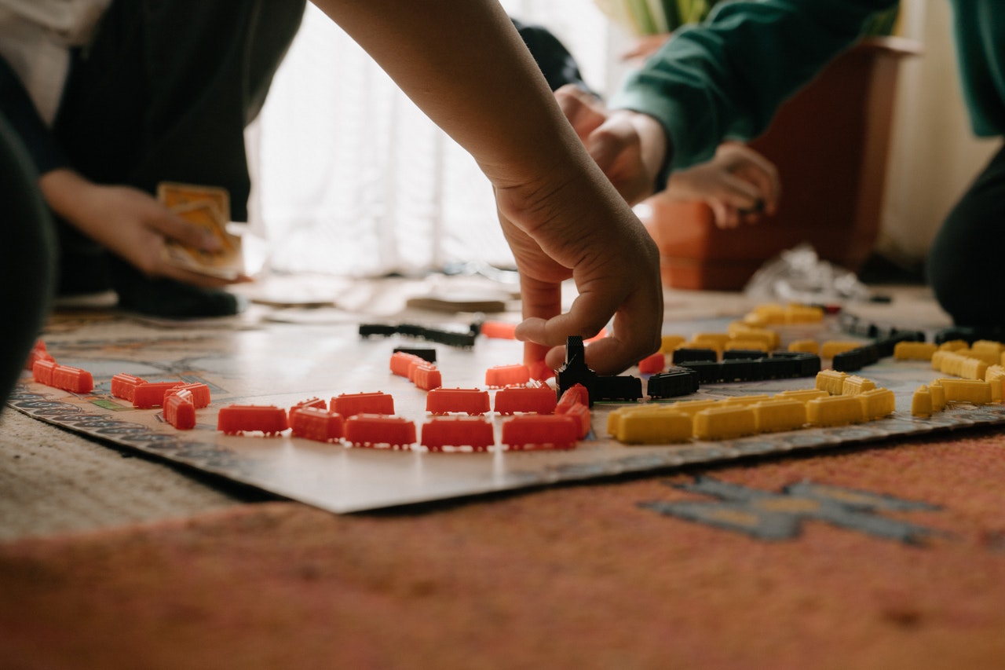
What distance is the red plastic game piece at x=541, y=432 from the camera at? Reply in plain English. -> Approximately 38.0 centimetres.
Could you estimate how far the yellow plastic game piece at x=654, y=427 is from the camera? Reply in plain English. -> 38.8 centimetres from the camera.
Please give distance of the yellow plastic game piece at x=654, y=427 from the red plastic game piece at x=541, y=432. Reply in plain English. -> Around 3.4 centimetres.
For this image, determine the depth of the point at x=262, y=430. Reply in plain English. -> The depth is 39.3 centimetres.
